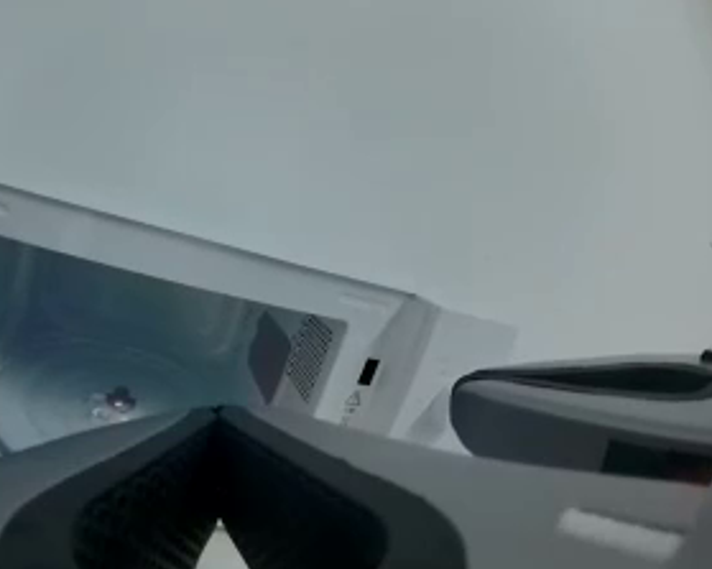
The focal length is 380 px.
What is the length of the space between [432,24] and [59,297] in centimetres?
78.8

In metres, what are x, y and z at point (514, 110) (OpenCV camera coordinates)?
(0.343, -0.342, 0.773)

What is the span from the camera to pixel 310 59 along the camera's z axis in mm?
574

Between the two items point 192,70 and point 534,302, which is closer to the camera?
point 192,70

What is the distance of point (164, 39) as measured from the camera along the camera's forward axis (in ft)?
1.537

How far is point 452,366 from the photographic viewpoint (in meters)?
0.303

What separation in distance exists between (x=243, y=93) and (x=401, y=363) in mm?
476

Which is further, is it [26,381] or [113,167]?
[113,167]

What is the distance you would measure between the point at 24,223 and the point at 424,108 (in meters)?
0.670

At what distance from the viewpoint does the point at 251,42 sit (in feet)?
1.730

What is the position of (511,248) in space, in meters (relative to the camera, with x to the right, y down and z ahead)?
(0.327, -0.068, 0.835)

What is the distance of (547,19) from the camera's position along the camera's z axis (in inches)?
30.84

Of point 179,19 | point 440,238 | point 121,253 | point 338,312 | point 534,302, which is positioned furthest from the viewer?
point 534,302

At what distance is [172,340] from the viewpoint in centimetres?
49.3

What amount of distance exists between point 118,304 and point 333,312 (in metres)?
0.336

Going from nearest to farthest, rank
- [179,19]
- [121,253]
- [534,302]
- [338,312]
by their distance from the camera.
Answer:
[121,253]
[338,312]
[179,19]
[534,302]

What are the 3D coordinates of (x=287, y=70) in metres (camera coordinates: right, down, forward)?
(-0.095, -0.346, 0.562)

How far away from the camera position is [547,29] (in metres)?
0.787

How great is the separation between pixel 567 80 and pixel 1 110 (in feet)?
3.784

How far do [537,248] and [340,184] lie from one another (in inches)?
19.23

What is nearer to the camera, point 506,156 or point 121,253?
point 121,253

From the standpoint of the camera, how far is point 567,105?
845mm

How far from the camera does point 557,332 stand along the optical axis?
96.4 centimetres
